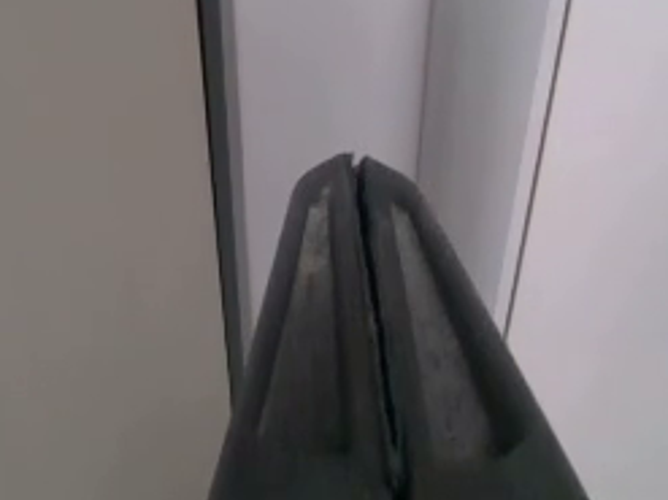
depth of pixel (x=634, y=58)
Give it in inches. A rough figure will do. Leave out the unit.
20
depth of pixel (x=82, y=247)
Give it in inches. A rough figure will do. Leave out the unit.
22
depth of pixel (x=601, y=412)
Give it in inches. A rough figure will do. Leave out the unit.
29
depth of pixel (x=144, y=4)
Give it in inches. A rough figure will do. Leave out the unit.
19
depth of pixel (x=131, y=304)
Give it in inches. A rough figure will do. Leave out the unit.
24
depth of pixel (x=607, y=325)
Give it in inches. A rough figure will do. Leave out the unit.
26
